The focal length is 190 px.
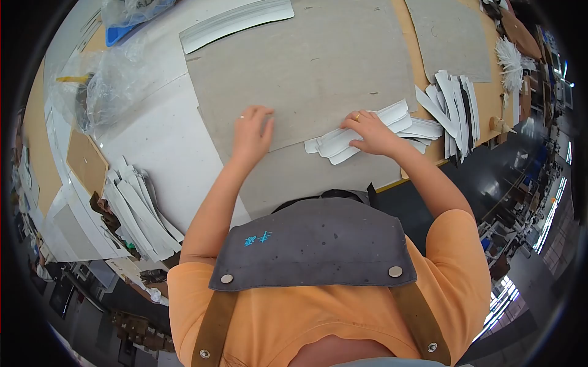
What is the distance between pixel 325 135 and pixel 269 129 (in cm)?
14.8

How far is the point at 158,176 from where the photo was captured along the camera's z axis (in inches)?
16.31

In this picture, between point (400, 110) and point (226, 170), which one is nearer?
point (226, 170)

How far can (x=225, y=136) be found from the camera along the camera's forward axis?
408 millimetres

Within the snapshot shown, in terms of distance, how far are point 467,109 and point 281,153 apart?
2.108ft

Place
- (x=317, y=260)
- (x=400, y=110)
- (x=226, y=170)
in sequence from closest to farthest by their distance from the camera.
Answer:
(x=317, y=260), (x=226, y=170), (x=400, y=110)

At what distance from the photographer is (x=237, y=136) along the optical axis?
13.08 inches

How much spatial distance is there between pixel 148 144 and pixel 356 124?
51.3cm

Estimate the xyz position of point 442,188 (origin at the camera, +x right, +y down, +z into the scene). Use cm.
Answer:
(25.9, 1.9, 26.8)

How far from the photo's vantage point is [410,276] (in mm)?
139

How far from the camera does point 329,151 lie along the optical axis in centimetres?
45.1

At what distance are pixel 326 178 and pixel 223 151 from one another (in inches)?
10.26

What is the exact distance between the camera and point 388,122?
43.0cm

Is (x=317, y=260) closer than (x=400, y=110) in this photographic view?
Yes

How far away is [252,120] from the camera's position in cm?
32.5

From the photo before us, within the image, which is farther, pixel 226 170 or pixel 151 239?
pixel 151 239

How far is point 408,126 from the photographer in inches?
17.05

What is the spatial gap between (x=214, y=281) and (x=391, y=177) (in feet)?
1.665

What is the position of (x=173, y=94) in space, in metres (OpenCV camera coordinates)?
(-0.289, -0.193, 0.335)

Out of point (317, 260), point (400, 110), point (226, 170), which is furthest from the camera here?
point (400, 110)

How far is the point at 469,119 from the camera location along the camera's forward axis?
43.5cm

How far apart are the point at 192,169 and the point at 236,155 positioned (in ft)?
0.626

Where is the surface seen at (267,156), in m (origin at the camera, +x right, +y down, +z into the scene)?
(-0.076, -0.050, 0.451)
